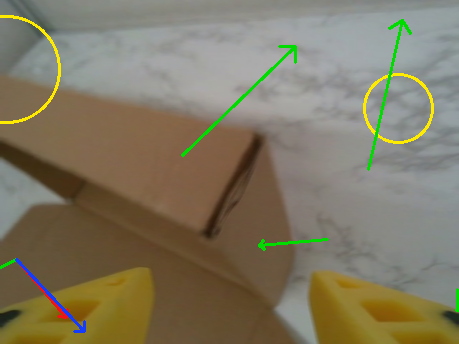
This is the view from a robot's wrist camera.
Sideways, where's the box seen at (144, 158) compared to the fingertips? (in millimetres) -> 41 left
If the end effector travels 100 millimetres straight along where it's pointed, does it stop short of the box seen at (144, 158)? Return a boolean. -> False
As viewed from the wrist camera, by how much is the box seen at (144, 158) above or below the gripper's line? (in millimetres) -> 23 up
